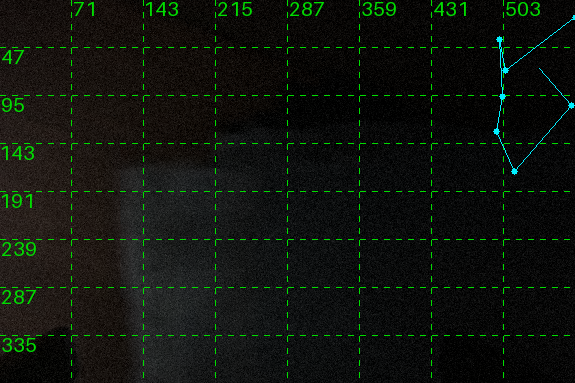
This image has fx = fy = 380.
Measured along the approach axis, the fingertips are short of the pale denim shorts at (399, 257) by 4 in.
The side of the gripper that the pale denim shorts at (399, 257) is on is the right.
